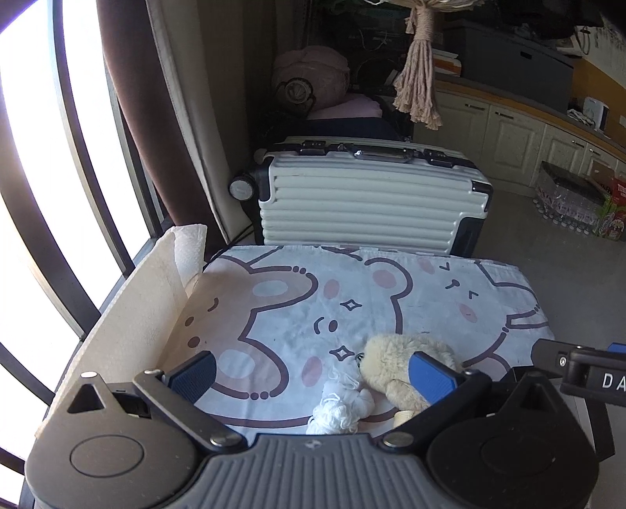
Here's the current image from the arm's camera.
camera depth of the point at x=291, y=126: 27 inches.
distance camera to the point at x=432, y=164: 21 inches.
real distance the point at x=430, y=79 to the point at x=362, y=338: 17 inches.
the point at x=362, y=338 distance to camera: 18 inches.
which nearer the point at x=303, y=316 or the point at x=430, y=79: The point at x=430, y=79.
